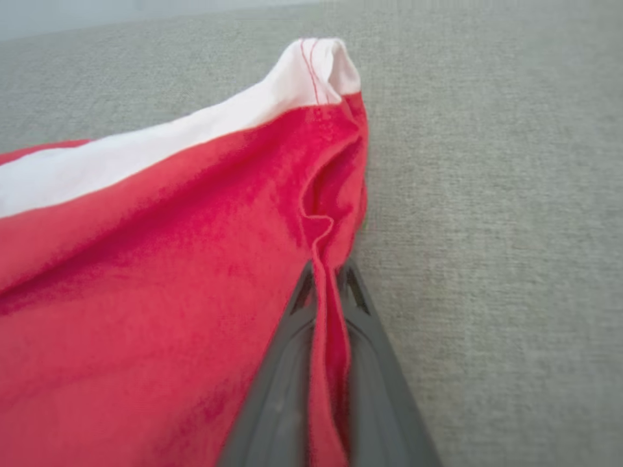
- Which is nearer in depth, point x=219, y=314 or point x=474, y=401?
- Point x=474, y=401.
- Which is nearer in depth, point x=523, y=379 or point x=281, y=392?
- Point x=281, y=392.
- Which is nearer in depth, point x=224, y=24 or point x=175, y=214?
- Point x=175, y=214.
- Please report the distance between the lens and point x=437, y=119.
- ~13.2cm.
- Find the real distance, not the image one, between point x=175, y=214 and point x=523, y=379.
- ~13.1cm.
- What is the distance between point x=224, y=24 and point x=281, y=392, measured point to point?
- ~22.3cm.
